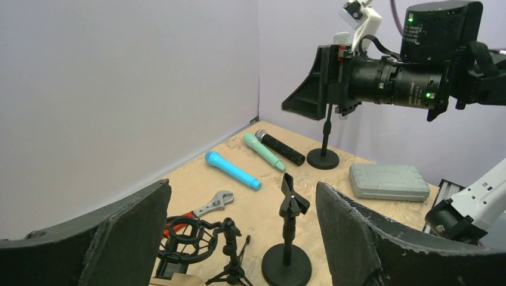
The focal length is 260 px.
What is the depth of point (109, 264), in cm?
8.4
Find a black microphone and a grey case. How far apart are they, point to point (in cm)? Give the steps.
Black microphone: pixel (269, 141), depth ≈ 94.4 cm
Grey case: pixel (385, 182), depth ≈ 72.3 cm
Offset in the image plane ≈ 34.1 cm
Depth offset = 94.4 - 72.3 = 22.1 cm
Total distance = √(offset in the image plane² + depth offset²) = √(34.1² + 22.1²) = 40.6 cm
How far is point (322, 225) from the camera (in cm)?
13.3
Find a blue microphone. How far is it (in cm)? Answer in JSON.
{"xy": [215, 160], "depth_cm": 84.8}
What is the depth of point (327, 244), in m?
0.123
